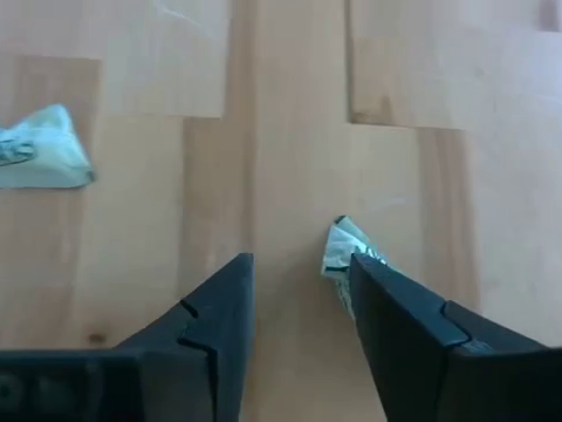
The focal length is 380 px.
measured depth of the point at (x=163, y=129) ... 0.127 metres
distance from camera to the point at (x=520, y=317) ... 0.125 metres
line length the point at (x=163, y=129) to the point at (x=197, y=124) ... 0.011 metres
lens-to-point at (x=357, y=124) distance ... 0.134 metres
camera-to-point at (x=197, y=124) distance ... 0.128 metres
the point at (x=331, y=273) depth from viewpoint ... 0.122 metres
